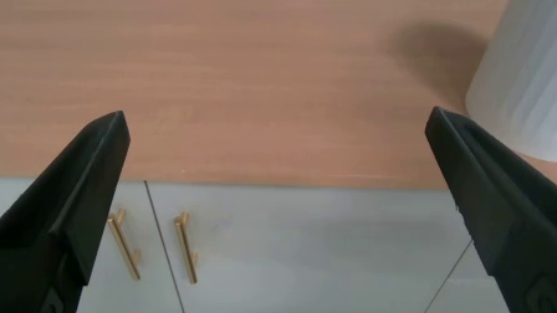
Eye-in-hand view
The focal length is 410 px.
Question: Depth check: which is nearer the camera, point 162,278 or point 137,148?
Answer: Point 137,148.

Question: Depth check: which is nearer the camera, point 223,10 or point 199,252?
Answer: Point 199,252.

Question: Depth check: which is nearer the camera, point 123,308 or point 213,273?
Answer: Point 213,273.

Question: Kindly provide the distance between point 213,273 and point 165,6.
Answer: 47.0 centimeters.

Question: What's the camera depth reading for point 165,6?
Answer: 71.4 centimeters.

